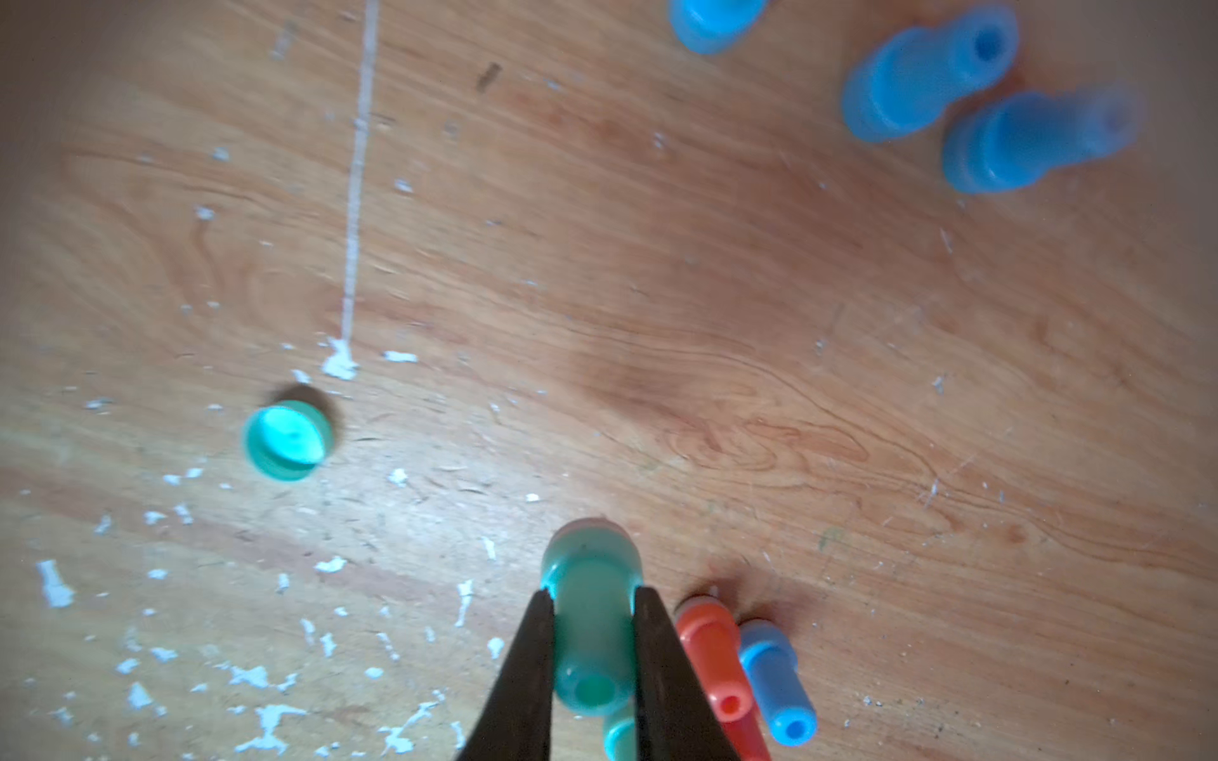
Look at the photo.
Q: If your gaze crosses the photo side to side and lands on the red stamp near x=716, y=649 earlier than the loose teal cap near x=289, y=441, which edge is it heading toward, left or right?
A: left
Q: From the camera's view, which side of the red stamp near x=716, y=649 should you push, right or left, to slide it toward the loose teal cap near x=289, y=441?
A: right
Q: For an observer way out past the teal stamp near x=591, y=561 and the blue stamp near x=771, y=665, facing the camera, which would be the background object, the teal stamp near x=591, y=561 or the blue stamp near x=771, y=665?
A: the teal stamp
